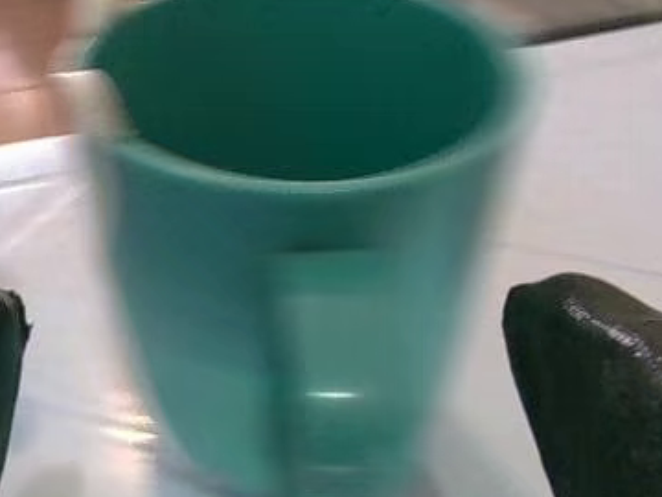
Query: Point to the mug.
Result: (302, 219)
